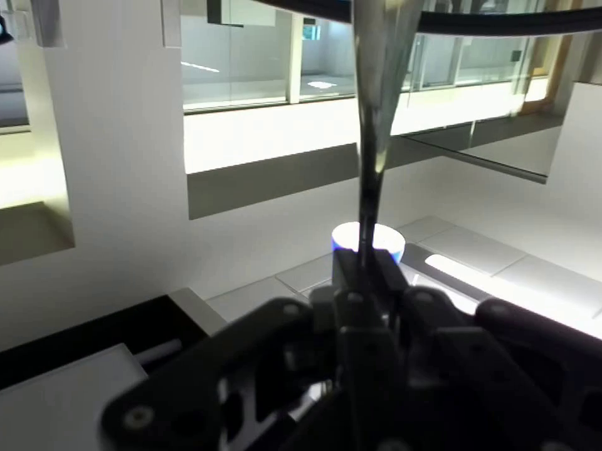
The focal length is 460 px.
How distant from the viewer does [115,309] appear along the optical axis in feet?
7.167

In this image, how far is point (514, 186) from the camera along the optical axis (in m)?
3.414

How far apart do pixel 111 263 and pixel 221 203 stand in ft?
2.286

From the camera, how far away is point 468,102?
4631 millimetres

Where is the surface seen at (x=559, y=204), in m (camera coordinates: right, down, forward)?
(1.738, -0.142, 3.202)

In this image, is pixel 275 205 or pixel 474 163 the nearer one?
pixel 275 205

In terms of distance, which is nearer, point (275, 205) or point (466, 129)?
point (275, 205)

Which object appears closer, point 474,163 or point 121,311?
point 121,311

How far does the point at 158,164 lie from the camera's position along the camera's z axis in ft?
6.902

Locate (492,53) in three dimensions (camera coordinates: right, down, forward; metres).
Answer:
(1.805, -1.631, 4.465)

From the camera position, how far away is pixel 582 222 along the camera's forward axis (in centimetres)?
311.5

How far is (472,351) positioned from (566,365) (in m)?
0.027

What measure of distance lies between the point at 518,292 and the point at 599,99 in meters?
1.293

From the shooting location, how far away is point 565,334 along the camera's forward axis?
4.46 inches

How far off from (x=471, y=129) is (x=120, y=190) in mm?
3252

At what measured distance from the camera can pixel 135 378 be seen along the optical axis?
6.246ft

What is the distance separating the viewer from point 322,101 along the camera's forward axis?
4.547m
